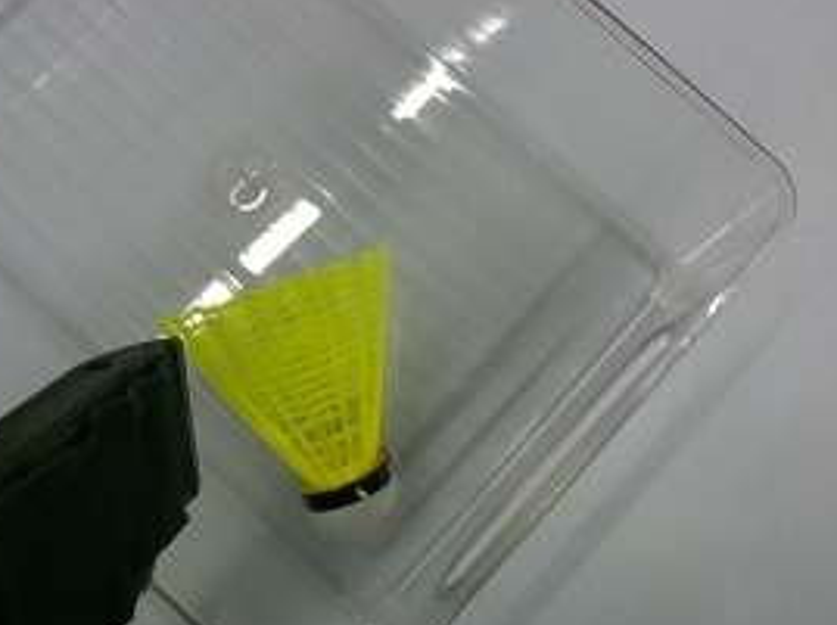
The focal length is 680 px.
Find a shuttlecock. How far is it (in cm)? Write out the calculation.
Location: (287, 343)
Edge pixels: (273, 285), (352, 540)
Size in pixels = √((352 − 273)² + (540 − 285)²) = 267 px
True size ≈ 7.4 cm
Distance from the camera = focal length × true size ÷ size in pixels = 680 × 7.4 ÷ 267 = 18.8 cm
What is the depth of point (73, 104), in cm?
22.1
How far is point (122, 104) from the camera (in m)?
0.221
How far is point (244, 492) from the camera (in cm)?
21.0
